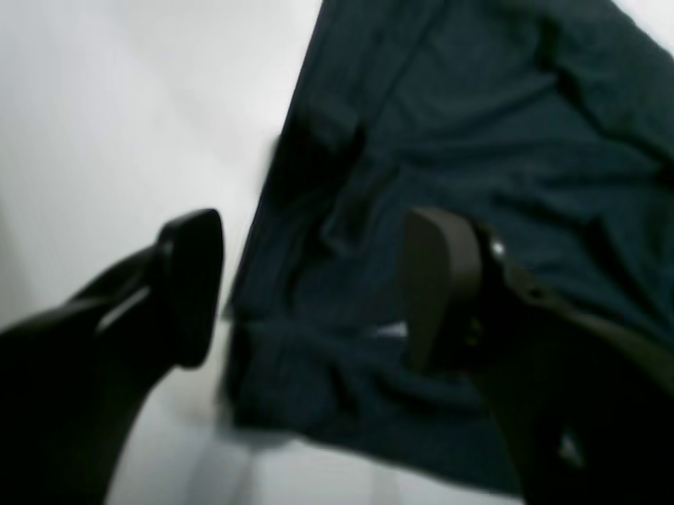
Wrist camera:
The depth of the point at (x=73, y=72) is 197 mm.
In camera coordinates, the point at (x=150, y=135) has a depth of 205 mm.
Measured in 3D, the distance from the point at (x=150, y=135) to the point at (x=469, y=297) is 193 mm.
In this image, the depth of the point at (x=267, y=447) is roughly 199 mm.
